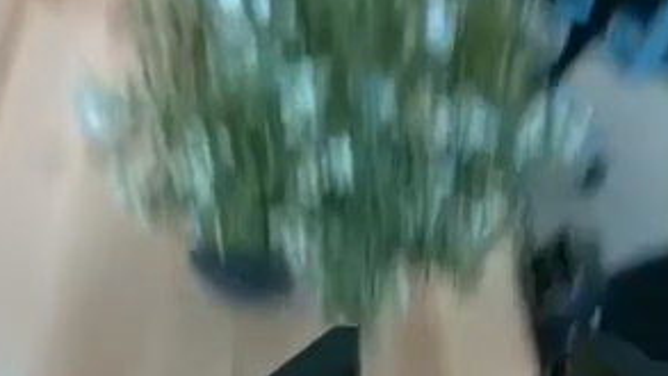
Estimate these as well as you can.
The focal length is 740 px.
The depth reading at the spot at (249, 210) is 258 millimeters.
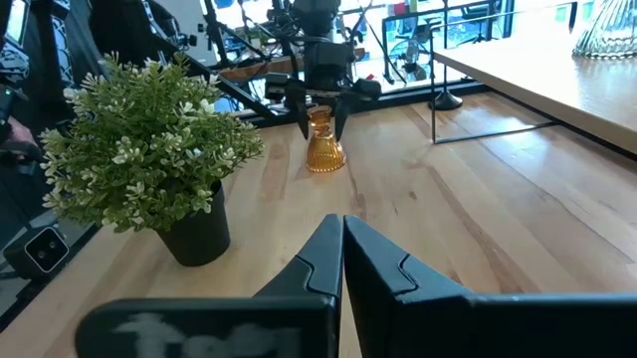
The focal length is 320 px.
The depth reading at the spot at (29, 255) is 359 millimeters.
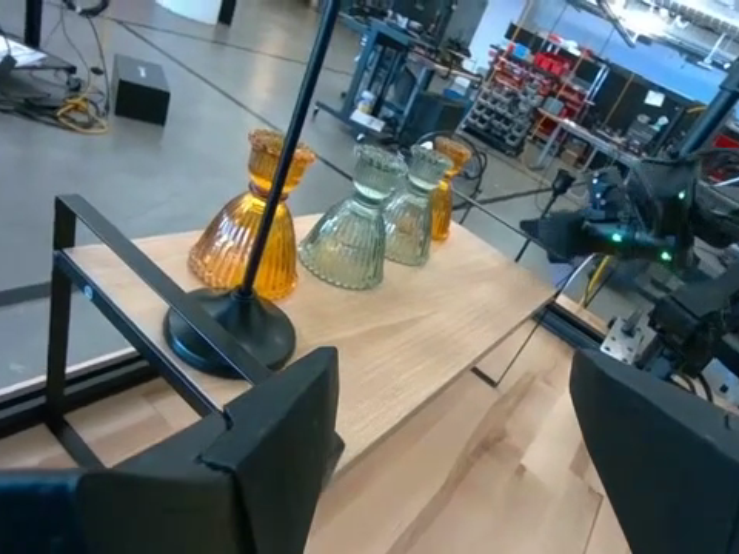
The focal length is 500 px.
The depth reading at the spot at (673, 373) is 718 millimeters.
